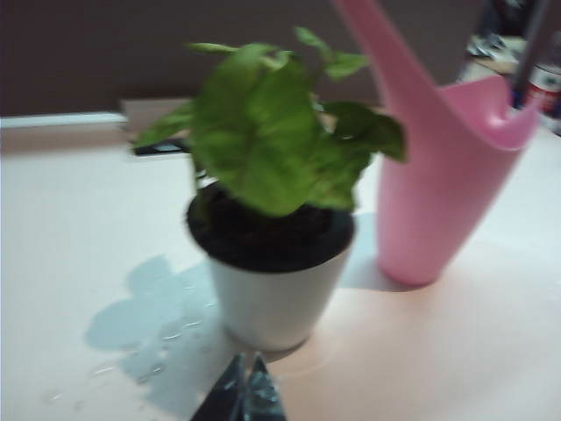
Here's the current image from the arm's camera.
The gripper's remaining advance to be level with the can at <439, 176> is 0.255 meters.
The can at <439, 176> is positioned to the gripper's right.
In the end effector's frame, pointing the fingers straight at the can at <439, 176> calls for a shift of 0.139 meters to the right and 0.062 meters down.
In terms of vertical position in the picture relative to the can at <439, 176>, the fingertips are further down.
